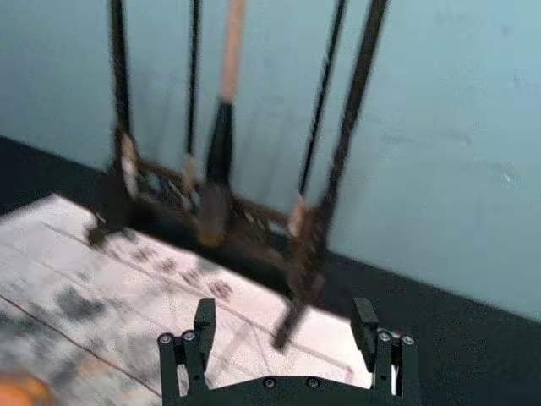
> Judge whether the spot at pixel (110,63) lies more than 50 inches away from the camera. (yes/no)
no
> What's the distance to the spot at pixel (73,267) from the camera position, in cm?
35.6
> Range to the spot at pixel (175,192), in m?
0.364
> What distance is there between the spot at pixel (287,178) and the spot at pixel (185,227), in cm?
15.1
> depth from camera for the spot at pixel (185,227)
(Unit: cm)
44.5
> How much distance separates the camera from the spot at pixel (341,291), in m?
0.374
